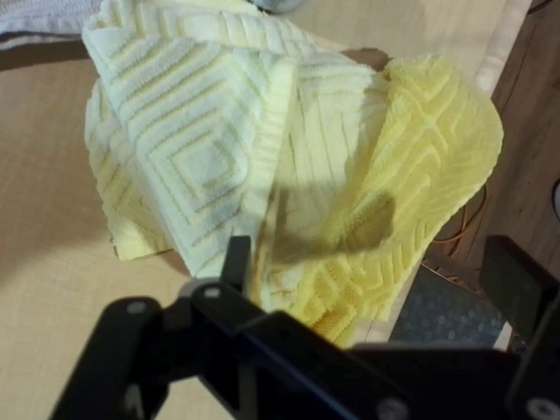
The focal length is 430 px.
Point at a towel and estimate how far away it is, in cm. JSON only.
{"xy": [283, 146], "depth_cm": 19.5}
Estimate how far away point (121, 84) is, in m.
0.20
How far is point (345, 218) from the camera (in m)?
0.20
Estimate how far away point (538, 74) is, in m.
1.16
